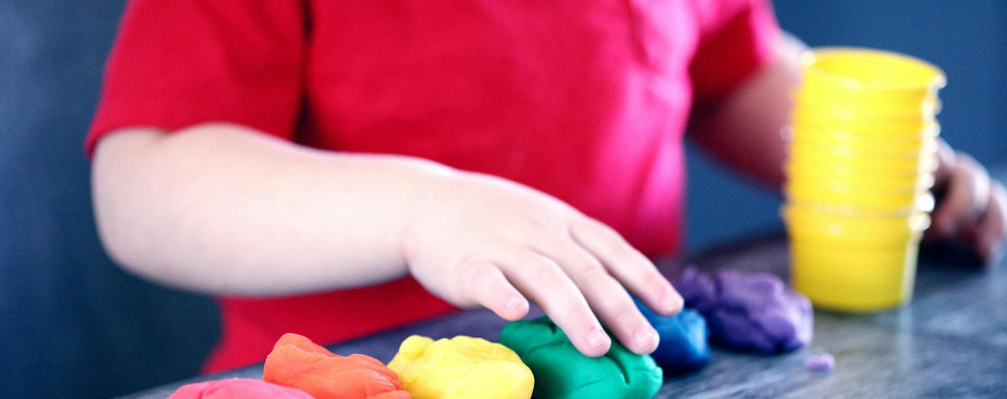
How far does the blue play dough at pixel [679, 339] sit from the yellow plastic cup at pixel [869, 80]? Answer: About 206 millimeters
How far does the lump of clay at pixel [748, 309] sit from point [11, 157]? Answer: About 396 millimeters
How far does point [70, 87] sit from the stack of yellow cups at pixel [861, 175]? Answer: About 414 millimeters
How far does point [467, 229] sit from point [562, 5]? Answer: About 188 millimeters
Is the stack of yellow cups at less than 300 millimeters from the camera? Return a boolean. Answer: False
